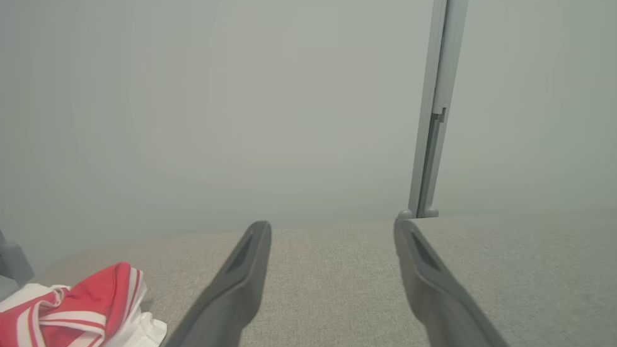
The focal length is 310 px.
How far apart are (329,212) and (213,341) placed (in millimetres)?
737

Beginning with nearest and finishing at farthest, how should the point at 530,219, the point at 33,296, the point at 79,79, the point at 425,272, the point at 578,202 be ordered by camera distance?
the point at 425,272 → the point at 33,296 → the point at 530,219 → the point at 79,79 → the point at 578,202

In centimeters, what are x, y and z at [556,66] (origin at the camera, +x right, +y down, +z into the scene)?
(59.2, -25.9, 70.1)

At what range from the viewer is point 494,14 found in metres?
0.660

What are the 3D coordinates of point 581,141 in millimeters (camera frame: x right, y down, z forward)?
(739, -93, 770)

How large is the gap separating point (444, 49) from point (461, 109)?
145 millimetres

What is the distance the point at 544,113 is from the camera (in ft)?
2.427

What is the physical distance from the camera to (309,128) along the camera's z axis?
0.718 metres

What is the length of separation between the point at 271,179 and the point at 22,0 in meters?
0.548

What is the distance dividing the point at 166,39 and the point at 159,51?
27 mm

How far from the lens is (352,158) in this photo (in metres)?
0.751

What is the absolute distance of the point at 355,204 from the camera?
0.794 metres

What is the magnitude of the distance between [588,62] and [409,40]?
461mm

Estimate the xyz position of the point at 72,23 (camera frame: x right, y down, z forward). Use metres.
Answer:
(-0.426, -0.270, 0.614)

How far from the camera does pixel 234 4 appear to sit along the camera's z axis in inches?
24.76

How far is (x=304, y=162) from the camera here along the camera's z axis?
743mm

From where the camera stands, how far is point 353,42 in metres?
0.665

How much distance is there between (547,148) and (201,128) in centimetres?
87.1

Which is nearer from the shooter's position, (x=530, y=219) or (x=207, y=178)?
(x=530, y=219)

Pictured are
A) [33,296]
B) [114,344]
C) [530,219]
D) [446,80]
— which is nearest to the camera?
[114,344]

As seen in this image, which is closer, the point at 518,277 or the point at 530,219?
the point at 518,277

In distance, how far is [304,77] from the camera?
0.682 metres

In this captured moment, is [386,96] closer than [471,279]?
No
